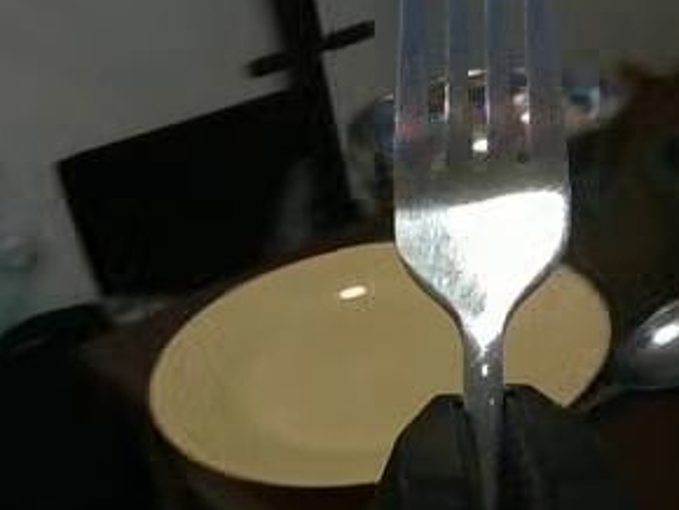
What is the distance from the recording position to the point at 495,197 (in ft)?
0.407

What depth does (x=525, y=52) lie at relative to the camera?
13.5cm

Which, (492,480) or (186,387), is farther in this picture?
(186,387)

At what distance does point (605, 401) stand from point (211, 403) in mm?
168

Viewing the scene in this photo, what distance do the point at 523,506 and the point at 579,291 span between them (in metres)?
0.348

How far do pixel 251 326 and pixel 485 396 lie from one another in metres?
0.366

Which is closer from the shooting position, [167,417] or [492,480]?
[492,480]

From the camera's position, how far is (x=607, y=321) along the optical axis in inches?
15.52

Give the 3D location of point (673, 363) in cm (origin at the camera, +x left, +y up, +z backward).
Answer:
(-13.1, -4.3, -37.0)

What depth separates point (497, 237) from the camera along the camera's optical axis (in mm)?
121

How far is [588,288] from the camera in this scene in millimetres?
422

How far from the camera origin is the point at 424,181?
12.7 cm

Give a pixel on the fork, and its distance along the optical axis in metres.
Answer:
(485, 197), 0.124 metres

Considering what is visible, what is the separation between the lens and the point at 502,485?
0.315ft

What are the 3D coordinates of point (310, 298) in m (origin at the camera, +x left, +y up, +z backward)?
(0.015, -0.022, -0.482)

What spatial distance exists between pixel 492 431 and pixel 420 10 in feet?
0.223

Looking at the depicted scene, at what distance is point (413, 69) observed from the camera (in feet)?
0.451
